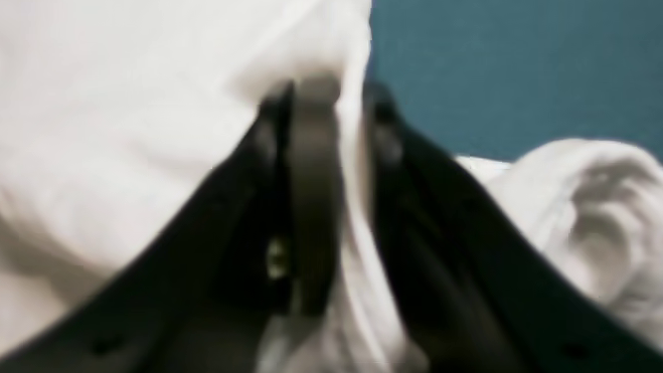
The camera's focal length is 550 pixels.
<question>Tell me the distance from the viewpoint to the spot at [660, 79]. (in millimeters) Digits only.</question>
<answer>145</answer>
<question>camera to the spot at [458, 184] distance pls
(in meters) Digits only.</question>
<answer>0.086</answer>
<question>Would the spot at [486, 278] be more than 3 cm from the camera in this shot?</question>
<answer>Yes</answer>
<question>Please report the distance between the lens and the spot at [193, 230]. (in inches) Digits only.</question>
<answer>3.0</answer>
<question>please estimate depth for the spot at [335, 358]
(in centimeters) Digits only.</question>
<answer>9.8</answer>
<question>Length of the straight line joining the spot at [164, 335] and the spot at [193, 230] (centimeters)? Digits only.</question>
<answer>1.9</answer>
